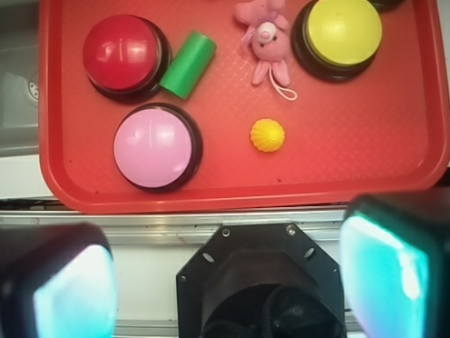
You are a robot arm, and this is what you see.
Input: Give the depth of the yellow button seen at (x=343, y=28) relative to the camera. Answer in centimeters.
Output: 27.1
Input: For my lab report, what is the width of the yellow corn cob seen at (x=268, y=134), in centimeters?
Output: 3.2
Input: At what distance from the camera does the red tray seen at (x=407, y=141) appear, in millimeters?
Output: 305
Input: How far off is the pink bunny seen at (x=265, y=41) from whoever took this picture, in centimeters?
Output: 27.5
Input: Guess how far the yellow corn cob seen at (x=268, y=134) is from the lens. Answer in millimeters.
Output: 285
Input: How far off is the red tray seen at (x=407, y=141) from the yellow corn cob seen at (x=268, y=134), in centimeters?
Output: 15.0
